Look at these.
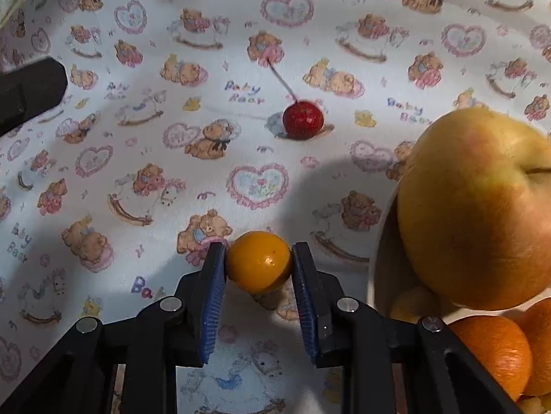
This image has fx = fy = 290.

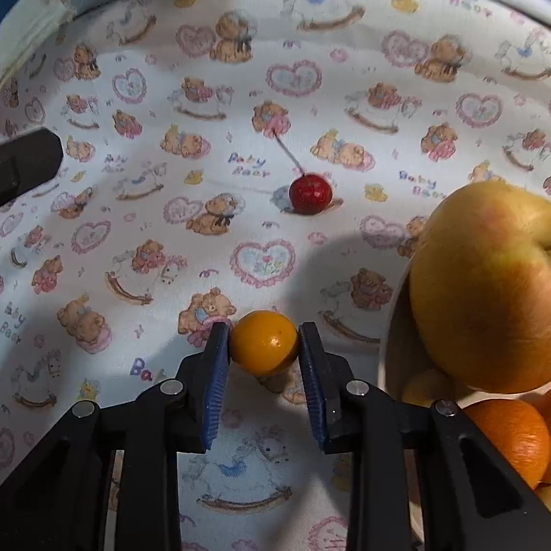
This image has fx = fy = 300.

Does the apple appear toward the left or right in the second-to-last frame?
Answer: Right.
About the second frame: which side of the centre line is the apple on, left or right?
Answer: Right.
